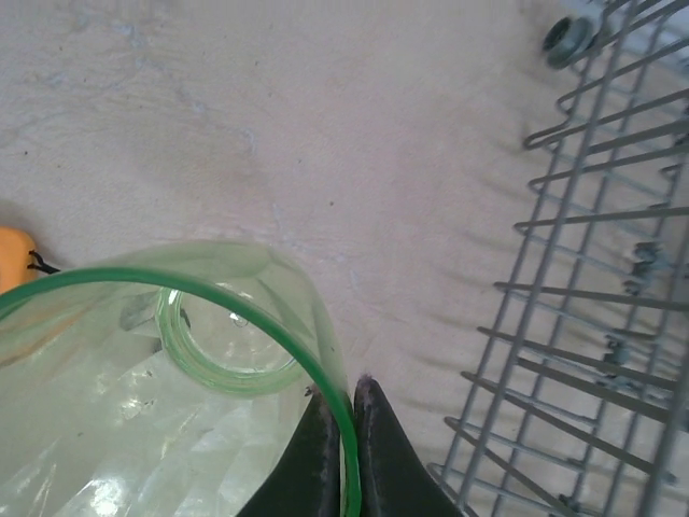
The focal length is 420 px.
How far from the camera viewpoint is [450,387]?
0.292 metres

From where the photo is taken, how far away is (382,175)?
0.281m

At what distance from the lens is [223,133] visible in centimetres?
25.3

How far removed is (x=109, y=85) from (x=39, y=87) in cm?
3.5

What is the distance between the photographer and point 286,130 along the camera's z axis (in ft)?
0.866

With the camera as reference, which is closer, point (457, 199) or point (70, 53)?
point (70, 53)

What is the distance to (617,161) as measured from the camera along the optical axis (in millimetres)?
324

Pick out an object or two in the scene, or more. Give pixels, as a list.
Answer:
- translucent green tumbler (130,432)

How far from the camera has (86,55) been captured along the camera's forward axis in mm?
234

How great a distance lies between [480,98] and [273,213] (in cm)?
17.2

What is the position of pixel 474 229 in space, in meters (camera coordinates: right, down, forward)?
(0.096, -0.018, 0.299)

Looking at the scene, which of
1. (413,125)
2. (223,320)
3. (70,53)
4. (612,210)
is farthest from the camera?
(612,210)

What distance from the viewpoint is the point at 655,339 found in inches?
13.34

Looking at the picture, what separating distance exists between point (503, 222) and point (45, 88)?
29.9 centimetres

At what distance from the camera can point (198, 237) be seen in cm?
24.9

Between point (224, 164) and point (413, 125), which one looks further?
point (413, 125)

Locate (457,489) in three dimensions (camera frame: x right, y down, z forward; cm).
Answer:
(8.2, 16.3, 29.1)

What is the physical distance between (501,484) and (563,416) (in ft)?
0.233
